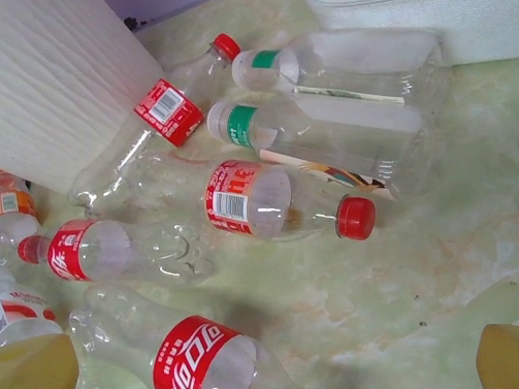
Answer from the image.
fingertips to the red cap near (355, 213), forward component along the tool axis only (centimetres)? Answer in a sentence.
Moving straight along its axis, the tool tip reaches the level of the red cap near (355, 213) after 17.7 centimetres.
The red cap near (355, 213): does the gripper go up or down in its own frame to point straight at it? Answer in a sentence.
In the gripper frame, pointing straight at the red cap near (355, 213) requires the gripper to move down.
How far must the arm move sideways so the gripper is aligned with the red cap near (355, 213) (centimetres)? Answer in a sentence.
The lateral shift required before the jaws line up with the red cap near (355, 213) is 5.8 centimetres right.
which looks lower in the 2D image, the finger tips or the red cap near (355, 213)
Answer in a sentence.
The finger tips are lower in the 2D image.
